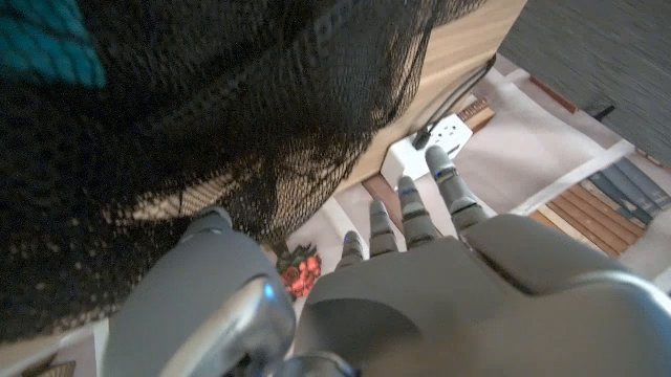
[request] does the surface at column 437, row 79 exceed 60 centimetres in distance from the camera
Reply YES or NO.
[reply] NO
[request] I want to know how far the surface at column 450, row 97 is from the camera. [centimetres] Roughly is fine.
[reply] 32 centimetres
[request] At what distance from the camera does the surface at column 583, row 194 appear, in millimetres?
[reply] 379 millimetres
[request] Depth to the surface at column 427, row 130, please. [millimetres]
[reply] 344 millimetres
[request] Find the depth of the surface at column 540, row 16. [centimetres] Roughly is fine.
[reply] 115 centimetres
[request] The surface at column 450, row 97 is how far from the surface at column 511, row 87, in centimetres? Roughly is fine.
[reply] 24 centimetres
